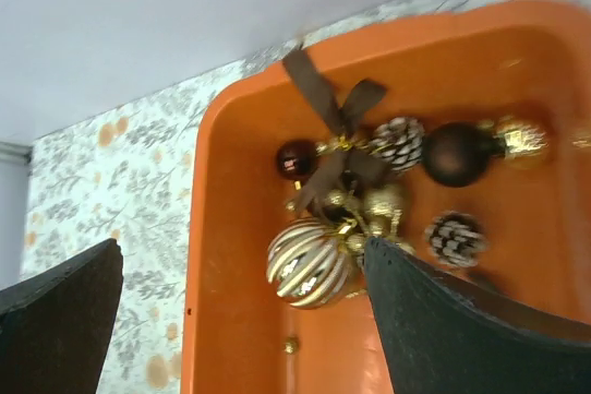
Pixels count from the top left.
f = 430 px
Prompt: To widen the gap between the gold shell ornament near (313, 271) and the dark ball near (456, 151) by moving only the gold shell ornament, should it be shoved right or left in the image?
Response: left

Prompt: From the camera's view, does putting your hand on the right side of the gold shell ornament and pushing move the gold shell ornament toward the pine cone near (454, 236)?
Response: no

Prompt: Suppose the image is mirrored top-to-bottom; is the dark ball then positioned lower in it than the pine cone?
Response: yes

Prompt: If y increases upward from the bottom of the image, is the y of the pine cone minus the y of the dark ball negative or positive?
Response: negative

